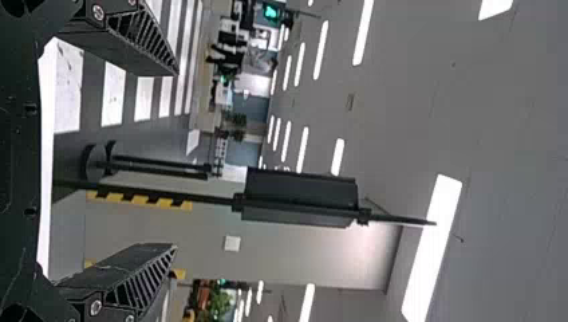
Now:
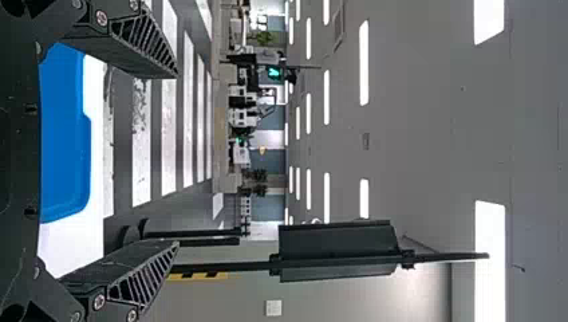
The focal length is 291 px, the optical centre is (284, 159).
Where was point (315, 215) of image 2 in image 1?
[287, 164]
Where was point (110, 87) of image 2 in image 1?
out of view
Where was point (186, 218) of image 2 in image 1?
[158, 148]
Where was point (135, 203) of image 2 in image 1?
[105, 122]
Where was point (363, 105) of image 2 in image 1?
[355, 65]
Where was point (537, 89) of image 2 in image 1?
[522, 76]
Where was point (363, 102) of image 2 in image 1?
[356, 63]
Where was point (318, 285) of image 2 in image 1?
[277, 228]
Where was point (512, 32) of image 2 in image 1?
[516, 15]
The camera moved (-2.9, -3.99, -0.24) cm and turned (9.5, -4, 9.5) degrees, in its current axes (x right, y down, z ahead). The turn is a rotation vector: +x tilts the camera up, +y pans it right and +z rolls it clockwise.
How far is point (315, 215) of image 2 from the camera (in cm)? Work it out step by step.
In image 1: (287, 164)
Lens distortion: small
Corrected for the turn = (287, 164) rotated by (-9.5, 4, -9.5) degrees = (312, 210)
Shift in y = 210 - 215 = -5 px, too small to triangulate
Estimated depth ≈ 724.1 cm
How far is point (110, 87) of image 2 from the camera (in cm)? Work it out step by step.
In image 1: out of view, so can't triangulate
Estimated depth ≈ 196.3 cm
